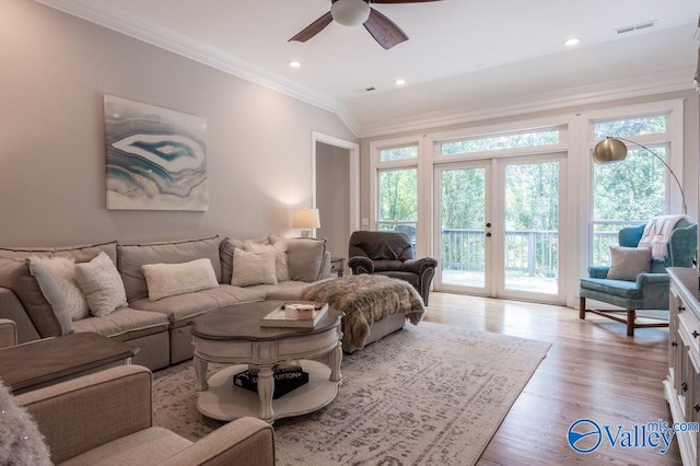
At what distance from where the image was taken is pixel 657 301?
144 inches

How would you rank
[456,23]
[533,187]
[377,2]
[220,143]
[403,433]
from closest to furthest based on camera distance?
1. [403,433]
2. [377,2]
3. [456,23]
4. [220,143]
5. [533,187]

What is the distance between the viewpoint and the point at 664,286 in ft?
11.9

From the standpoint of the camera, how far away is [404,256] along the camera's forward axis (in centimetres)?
525

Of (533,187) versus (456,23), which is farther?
(533,187)

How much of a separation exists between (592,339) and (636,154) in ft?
7.76

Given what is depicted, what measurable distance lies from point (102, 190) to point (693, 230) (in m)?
5.35

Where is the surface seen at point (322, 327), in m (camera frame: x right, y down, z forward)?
(-0.16, 0.54, 2.22)

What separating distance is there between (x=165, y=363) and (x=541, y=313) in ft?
13.4

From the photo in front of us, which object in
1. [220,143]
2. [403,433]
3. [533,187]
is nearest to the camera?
[403,433]

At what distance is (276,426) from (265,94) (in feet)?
13.2

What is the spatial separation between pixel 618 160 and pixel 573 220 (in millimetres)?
943

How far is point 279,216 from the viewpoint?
5145 millimetres

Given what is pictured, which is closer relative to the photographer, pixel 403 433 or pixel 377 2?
pixel 403 433

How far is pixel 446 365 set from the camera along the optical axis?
2.98m

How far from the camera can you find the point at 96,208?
3.33 m

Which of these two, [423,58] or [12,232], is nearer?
[12,232]

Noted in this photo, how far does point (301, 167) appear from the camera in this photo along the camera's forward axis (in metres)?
5.48

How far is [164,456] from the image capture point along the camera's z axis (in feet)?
3.64

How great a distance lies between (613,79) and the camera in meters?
4.55

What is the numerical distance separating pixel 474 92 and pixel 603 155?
1.88 meters

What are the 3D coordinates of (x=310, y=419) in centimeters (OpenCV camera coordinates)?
(-23, 105, 219)

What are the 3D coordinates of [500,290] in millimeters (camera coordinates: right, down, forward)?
(2155, 823, 5570)
